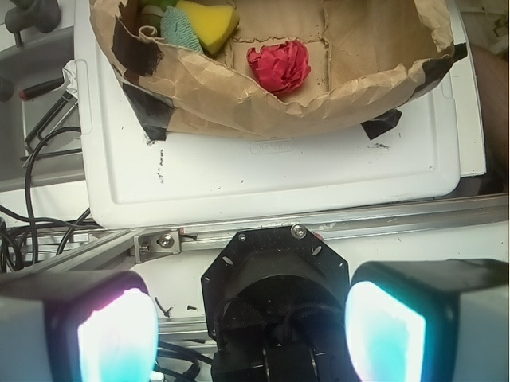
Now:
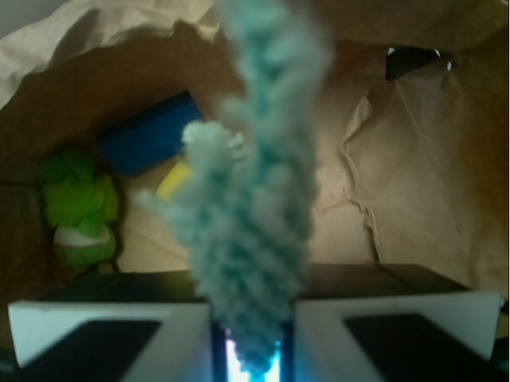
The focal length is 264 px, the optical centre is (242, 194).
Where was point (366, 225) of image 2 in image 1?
[326, 75]
